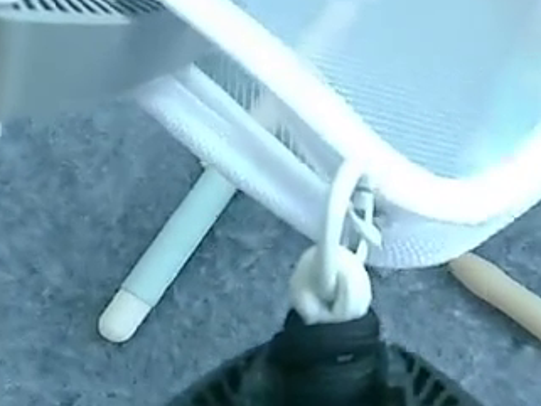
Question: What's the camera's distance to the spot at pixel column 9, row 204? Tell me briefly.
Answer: 26.7cm.

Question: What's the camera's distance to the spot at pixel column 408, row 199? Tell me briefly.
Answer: 14.4cm.

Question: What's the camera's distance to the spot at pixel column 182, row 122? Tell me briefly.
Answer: 16.7cm.

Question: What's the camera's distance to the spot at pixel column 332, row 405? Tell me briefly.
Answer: 11.4cm.

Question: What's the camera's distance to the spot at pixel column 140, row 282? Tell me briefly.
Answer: 24.3cm.

